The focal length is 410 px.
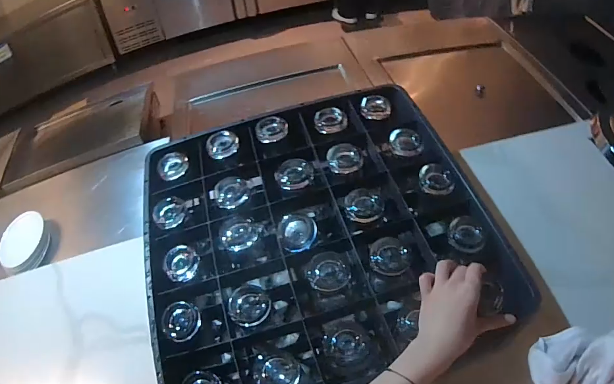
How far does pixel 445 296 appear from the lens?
1.360ft

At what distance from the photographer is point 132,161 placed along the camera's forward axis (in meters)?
1.129

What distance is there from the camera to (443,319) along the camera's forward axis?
0.391m

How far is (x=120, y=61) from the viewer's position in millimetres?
3210

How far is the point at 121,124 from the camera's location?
1.195m

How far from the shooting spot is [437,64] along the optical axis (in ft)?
9.392

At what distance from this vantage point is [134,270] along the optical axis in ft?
2.351

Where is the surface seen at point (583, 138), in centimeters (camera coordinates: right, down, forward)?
(65.0, -13.4, 79.9)

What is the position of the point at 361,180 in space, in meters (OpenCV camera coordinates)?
(0.088, -0.018, 0.650)

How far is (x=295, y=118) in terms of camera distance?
0.717 meters

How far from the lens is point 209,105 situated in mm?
1241

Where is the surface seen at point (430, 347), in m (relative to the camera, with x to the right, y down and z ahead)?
(0.121, 0.158, 0.374)

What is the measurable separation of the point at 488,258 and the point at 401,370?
0.238 metres
